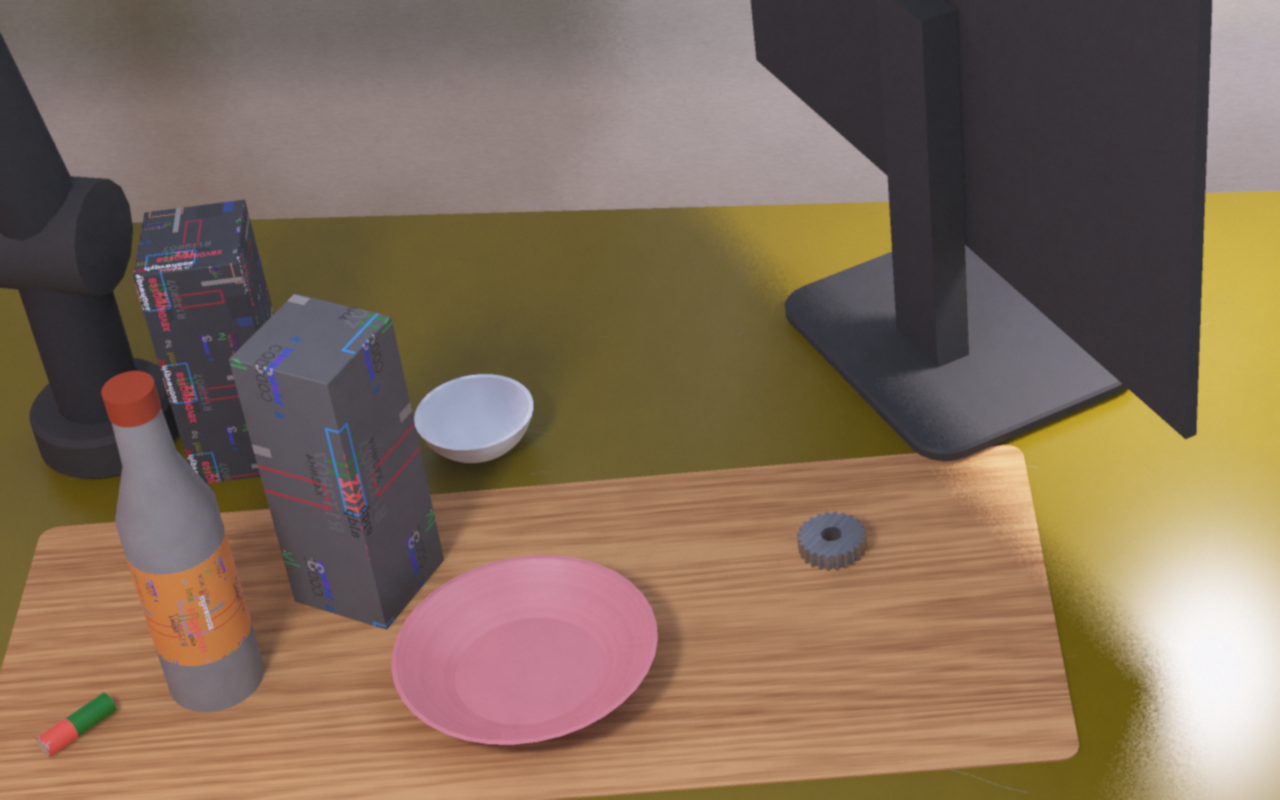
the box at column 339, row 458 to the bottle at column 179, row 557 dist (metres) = 0.11
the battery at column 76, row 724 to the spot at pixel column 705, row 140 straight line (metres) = 0.76
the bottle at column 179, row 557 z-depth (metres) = 1.43
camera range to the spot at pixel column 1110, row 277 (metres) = 1.46
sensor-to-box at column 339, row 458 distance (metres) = 1.46
